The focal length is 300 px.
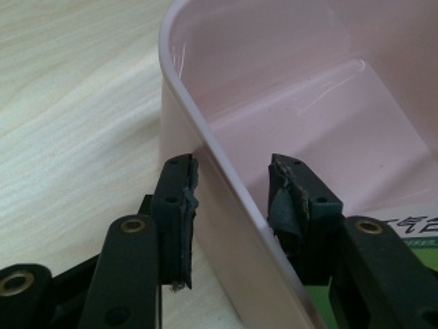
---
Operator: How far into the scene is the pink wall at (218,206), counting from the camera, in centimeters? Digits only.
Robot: 9.9
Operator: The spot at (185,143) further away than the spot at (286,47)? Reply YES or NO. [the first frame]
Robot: NO.
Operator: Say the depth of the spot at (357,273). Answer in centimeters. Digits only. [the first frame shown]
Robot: 6.4
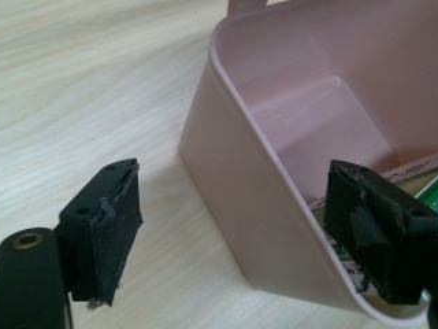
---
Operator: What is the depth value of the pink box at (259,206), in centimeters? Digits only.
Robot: 15.5
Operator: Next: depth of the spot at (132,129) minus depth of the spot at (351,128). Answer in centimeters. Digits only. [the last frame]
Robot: -6.4
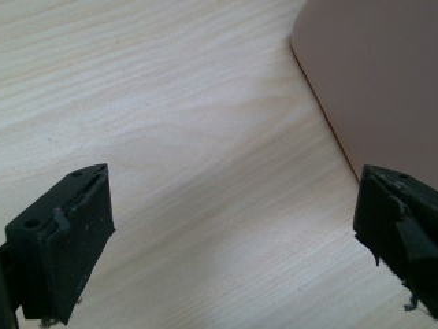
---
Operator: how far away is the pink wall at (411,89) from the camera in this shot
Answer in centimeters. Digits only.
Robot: 12.7
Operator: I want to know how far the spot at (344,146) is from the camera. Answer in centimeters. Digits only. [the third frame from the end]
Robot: 23.3
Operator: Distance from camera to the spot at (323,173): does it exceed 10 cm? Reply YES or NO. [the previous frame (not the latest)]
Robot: YES.
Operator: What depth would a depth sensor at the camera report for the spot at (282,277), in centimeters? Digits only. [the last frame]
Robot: 16.7
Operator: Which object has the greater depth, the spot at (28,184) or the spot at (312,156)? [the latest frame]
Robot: spot at (312,156)
